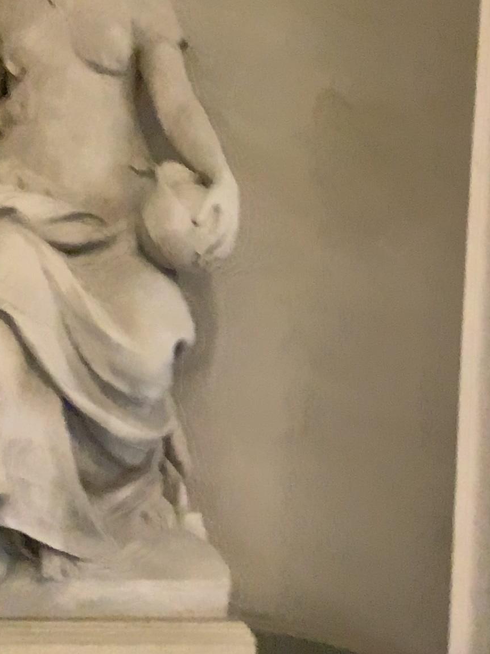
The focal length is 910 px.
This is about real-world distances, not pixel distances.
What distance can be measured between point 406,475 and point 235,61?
83.0 inches

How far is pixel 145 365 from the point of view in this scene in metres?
3.18

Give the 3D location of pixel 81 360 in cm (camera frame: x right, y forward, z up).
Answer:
(-57, 318, -12)

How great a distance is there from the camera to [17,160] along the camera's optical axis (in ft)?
11.9

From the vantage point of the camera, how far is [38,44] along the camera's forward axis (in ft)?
12.0

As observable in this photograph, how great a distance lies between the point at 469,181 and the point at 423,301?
563mm

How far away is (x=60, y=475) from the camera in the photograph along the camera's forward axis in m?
3.18

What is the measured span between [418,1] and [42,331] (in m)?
2.25

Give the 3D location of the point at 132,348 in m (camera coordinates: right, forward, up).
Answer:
(-0.39, 3.15, -0.07)

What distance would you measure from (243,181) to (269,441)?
1.24 metres

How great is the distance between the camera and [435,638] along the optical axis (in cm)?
370

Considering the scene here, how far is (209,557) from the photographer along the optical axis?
140 inches

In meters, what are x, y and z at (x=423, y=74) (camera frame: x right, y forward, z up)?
(0.77, 3.94, 1.09)

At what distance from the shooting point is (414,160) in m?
3.95

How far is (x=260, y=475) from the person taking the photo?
4268 mm

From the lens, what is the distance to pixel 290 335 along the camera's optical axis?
4.25 metres
